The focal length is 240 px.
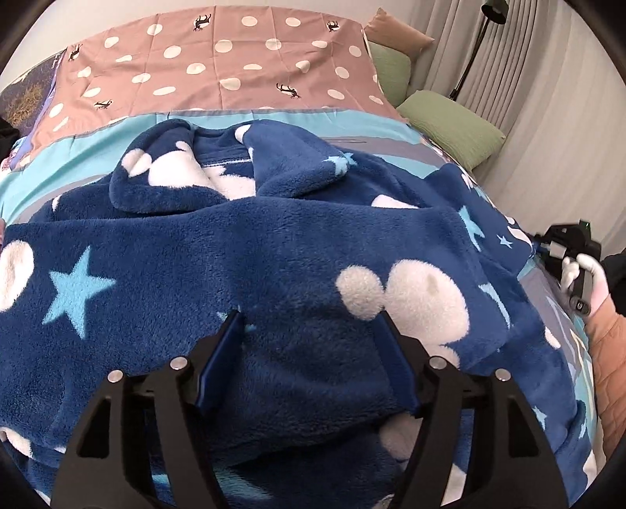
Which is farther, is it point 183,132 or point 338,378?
point 183,132

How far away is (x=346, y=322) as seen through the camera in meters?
0.12

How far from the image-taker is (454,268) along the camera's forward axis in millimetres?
140

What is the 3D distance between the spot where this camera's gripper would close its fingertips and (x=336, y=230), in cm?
5.4

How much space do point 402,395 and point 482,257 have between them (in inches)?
6.33

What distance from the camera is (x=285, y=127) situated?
0.23m

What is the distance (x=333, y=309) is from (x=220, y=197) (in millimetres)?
100

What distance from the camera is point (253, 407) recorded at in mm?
83

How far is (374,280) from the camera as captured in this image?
127 millimetres

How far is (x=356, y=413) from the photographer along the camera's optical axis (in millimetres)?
87

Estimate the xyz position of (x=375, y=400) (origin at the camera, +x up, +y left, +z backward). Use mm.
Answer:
(-64, -28, -90)

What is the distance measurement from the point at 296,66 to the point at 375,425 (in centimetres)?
100.9

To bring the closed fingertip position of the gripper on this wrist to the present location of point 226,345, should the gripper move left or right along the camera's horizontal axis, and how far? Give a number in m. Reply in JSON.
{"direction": "left", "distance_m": 0.034}

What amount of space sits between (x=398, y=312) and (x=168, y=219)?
0.14 m

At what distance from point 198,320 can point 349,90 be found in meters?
1.01

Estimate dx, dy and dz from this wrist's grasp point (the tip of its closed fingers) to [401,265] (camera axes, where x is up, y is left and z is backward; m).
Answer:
(0.029, -0.053, -0.003)

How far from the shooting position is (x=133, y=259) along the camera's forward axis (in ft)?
0.35

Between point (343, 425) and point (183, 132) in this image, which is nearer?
point (343, 425)

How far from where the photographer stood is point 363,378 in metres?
0.10

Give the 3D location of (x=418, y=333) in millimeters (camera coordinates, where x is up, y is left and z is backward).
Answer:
(-41, -57, -113)

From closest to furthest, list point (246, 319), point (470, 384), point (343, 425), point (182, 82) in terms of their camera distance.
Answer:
point (470, 384), point (343, 425), point (246, 319), point (182, 82)

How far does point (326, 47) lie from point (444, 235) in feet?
3.53

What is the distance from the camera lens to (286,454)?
0.257 feet

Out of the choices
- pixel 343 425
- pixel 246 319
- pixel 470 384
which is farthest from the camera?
pixel 246 319

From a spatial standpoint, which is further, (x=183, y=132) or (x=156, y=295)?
(x=183, y=132)

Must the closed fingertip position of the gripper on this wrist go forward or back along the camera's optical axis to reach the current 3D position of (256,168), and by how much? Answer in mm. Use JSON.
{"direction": "forward", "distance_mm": 56}

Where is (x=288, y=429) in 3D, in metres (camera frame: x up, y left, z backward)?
(-0.072, 0.009, -0.081)
